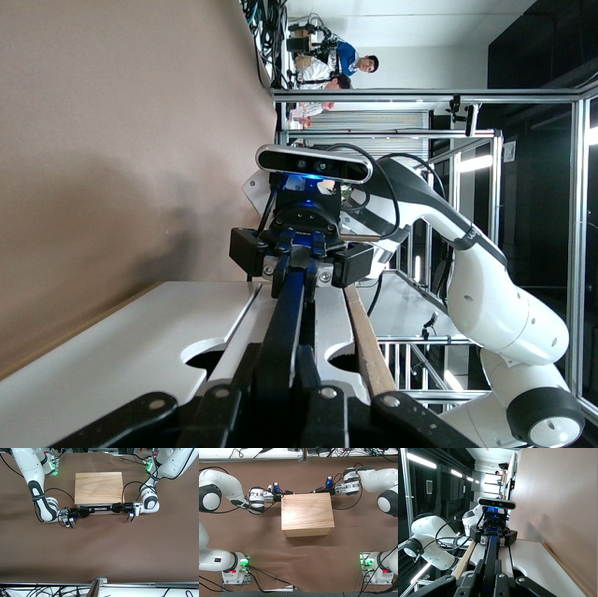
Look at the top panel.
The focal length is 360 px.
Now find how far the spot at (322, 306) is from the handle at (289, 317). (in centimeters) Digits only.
10.6

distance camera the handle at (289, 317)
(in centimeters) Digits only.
17.5

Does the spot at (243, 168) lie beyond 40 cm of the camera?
Yes.

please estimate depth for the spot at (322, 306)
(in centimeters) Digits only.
27.7

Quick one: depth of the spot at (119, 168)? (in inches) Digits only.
12.1

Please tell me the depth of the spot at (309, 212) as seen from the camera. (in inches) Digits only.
13.5

